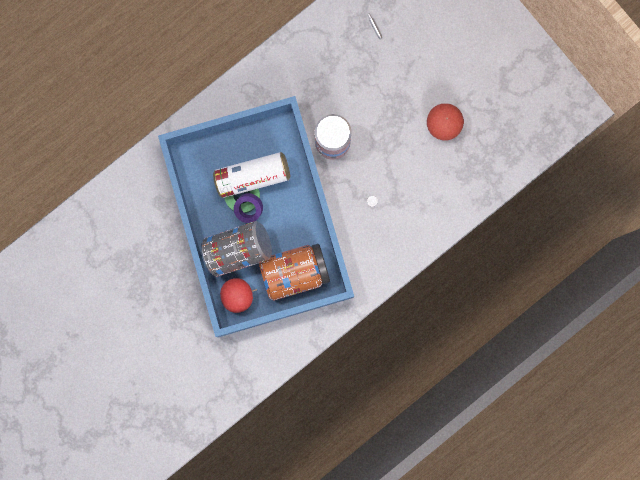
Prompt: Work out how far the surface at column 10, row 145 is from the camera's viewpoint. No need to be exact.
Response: 3.5 meters

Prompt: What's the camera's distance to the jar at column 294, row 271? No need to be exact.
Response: 2.5 meters

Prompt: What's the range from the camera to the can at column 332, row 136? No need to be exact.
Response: 2.5 meters

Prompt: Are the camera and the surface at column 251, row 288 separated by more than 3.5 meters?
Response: no

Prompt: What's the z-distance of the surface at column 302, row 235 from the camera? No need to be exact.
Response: 2.6 meters

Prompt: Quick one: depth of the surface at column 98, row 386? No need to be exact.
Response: 2.6 meters

